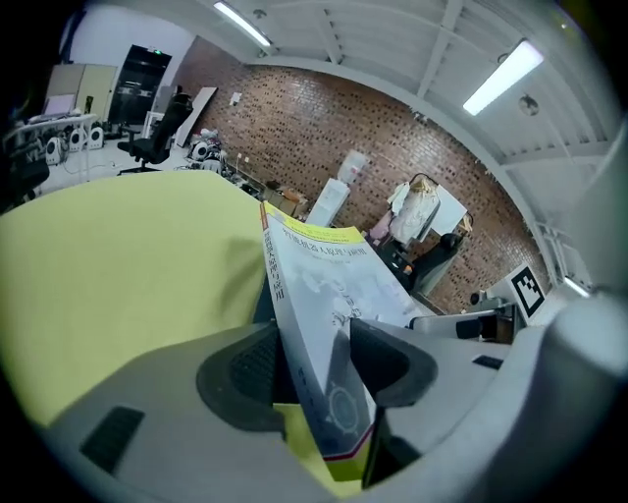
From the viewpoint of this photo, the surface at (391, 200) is 67.3in away.
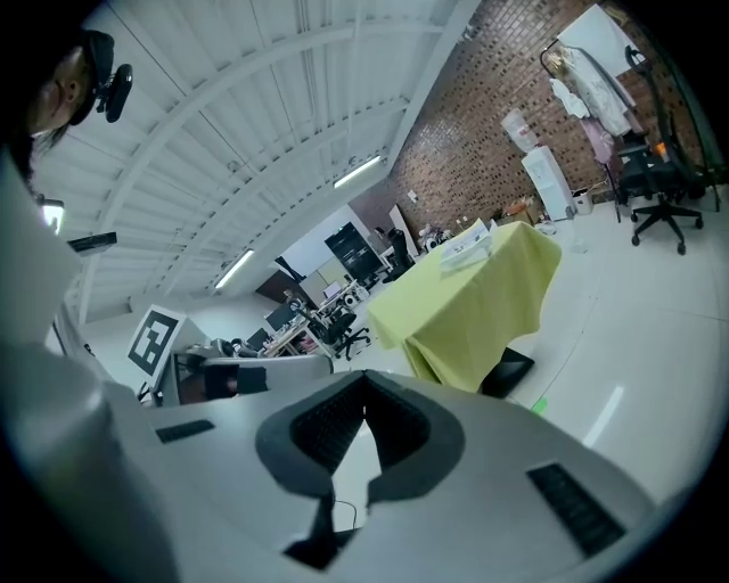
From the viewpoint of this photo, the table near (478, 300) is 17.8in away.
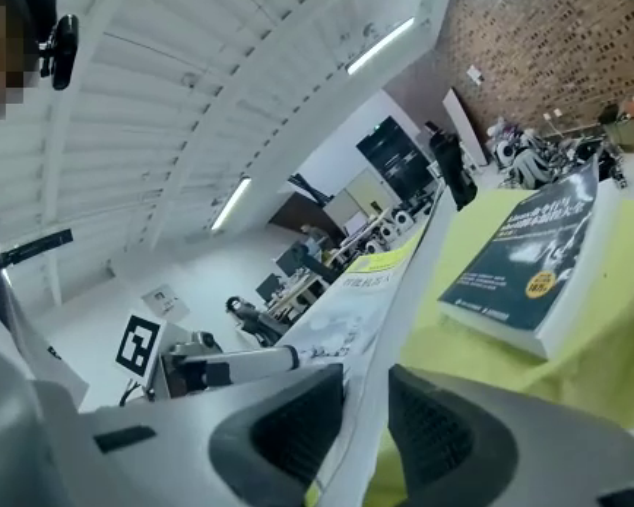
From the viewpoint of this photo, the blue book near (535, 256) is 6.5in away.
